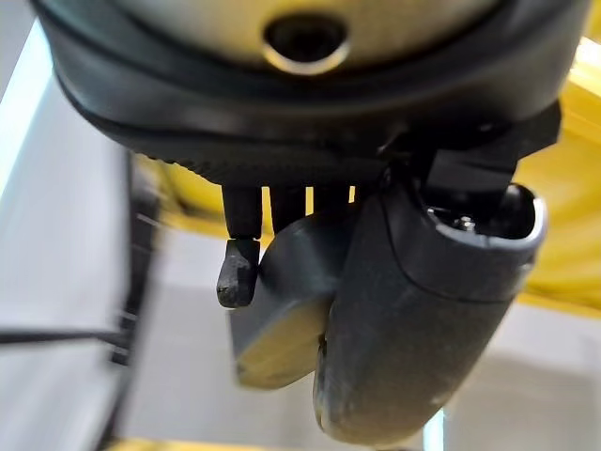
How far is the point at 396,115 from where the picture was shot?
55 mm

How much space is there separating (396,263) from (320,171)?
0.030 metres

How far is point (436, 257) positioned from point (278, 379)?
12.2 cm

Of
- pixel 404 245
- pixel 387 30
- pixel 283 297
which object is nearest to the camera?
pixel 387 30

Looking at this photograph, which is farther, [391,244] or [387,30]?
[391,244]

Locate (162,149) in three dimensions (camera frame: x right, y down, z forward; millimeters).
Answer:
(-33, -19, 63)

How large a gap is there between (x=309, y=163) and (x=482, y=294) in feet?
0.163

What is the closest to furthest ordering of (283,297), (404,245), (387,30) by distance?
(387,30) < (404,245) < (283,297)

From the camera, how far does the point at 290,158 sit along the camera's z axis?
6.4cm

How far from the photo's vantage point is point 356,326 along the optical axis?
0.082 meters

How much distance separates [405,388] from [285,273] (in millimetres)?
56

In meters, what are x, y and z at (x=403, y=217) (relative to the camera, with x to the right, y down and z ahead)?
(0.021, -0.004, 0.065)

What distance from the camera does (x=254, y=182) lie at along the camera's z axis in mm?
84

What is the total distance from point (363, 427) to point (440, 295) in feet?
0.200

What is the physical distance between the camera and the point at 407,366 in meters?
0.077

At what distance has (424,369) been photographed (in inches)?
3.00

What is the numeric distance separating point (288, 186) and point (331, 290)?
38 millimetres

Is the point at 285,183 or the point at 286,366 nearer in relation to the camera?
the point at 285,183

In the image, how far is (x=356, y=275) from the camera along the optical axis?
81 millimetres

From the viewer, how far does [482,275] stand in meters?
0.062

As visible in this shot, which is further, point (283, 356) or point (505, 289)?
point (283, 356)

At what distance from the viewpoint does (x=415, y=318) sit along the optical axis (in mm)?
69

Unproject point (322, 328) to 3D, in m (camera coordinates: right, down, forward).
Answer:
(0.004, 0.036, 0.111)
